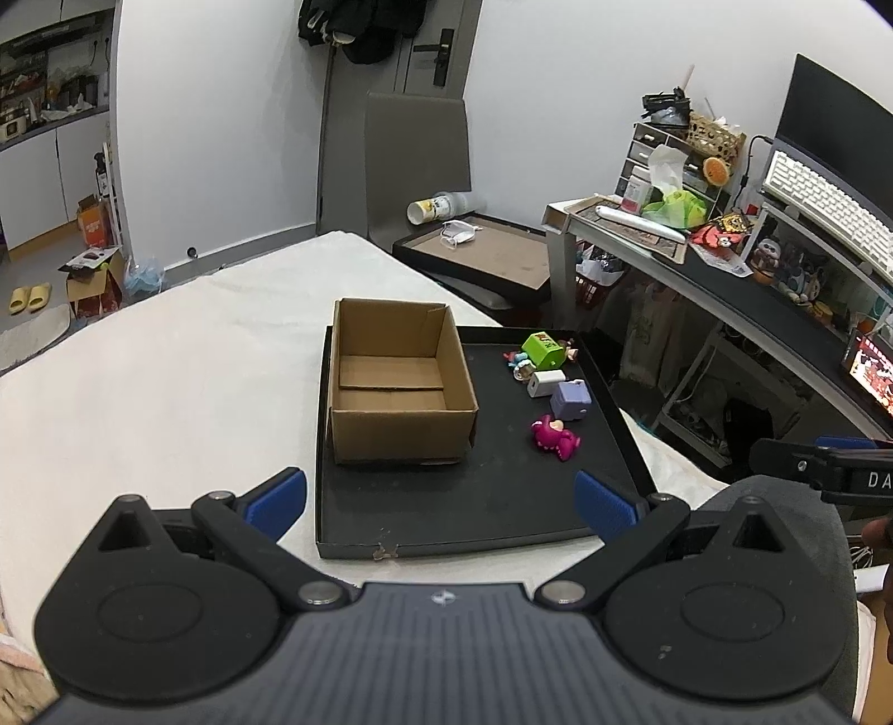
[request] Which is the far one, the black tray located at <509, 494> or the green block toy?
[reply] The green block toy
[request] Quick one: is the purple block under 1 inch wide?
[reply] No
